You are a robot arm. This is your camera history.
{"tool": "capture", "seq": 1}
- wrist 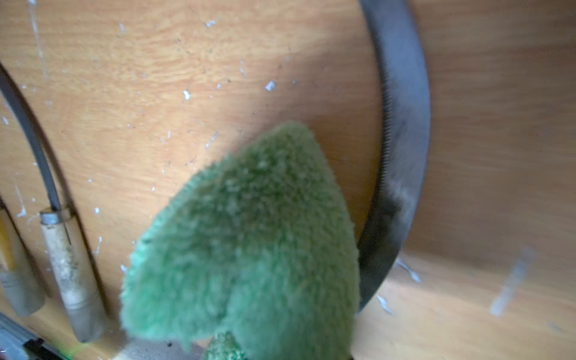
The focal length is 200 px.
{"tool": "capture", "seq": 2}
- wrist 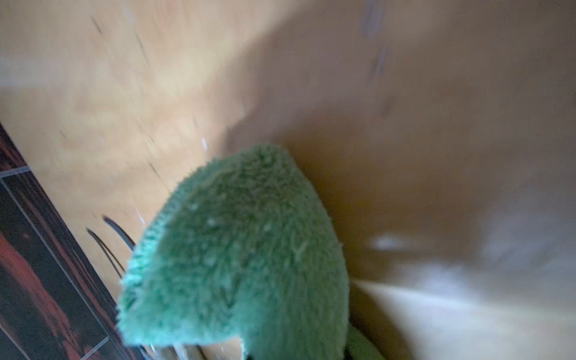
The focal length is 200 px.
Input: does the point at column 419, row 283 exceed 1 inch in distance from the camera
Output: yes
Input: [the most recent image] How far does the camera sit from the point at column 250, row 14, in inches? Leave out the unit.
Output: 3.0
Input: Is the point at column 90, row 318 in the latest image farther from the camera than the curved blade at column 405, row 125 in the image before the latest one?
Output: yes
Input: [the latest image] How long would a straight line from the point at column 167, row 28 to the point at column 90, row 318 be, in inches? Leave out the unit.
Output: 30.9
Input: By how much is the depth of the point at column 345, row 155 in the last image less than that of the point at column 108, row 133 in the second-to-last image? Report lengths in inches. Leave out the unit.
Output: 2.3
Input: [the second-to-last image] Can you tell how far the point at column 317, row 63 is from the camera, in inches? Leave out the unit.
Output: 3.2
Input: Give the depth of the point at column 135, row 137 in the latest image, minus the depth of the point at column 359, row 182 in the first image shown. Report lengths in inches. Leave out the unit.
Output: 2.6
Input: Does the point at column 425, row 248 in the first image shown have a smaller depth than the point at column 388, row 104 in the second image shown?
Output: no
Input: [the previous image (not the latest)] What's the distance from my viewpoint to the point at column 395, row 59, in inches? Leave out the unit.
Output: 2.7
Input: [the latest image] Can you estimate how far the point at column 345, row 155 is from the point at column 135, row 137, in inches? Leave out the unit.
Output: 6.4
